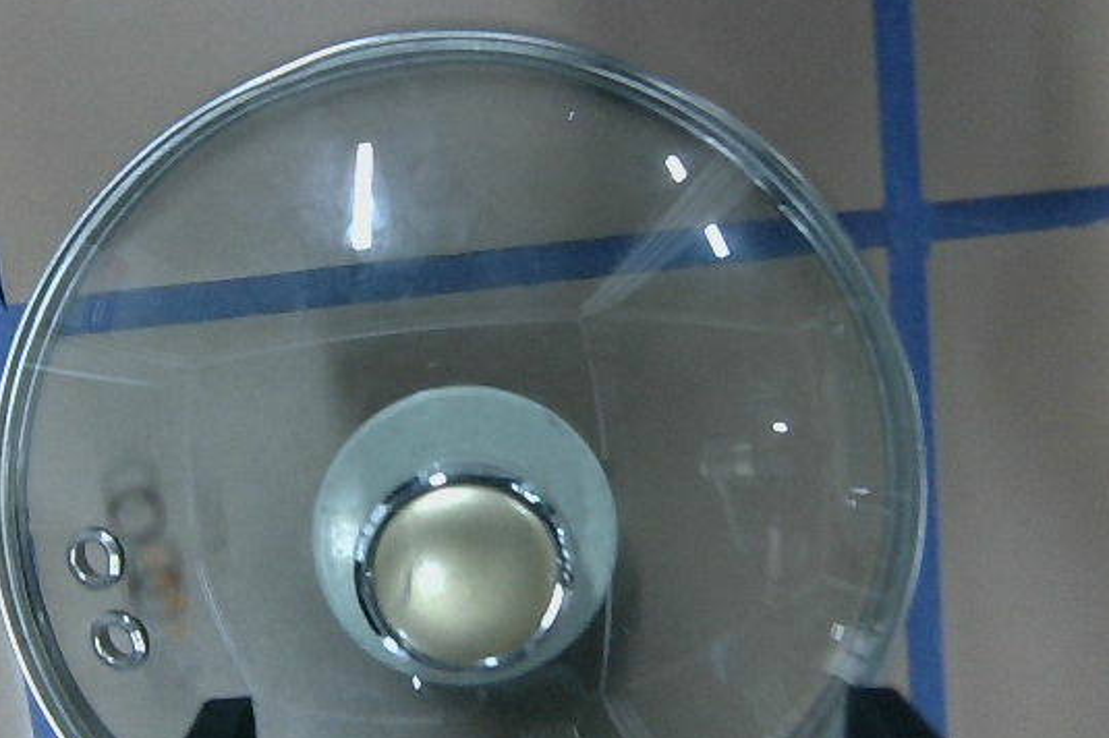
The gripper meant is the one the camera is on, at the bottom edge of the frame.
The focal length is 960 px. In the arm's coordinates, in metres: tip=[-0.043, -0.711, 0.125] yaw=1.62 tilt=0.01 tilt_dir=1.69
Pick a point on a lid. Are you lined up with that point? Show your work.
Lid: at (423, 243)
Spot straight below the gripper: (506, 531)
Error right in the image ~ -0.022 m
Error up in the image ~ 0.081 m
Image right, in the arm's axes = (cos(yaw), sin(yaw)) = (cos(1.62), sin(1.62)) = (-0.049, 0.999)
Image up, in the arm's axes = (-sin(yaw), cos(yaw)) = (-0.999, -0.049)
Move = error right * image right + error up * image up = -0.022 * (-0.049, 0.999) + 0.081 * (-0.999, -0.049) = (-0.080, -0.026) m
Goal = tip + move = (-0.043, -0.711) + (-0.080, -0.026) = (-0.123, -0.737) m
Length of the move = sqrt((-0.080)**2 + (-0.026)**2) = 0.084 m
Lined up (within 0.02 m)? 0.084 >= 0.02, so no
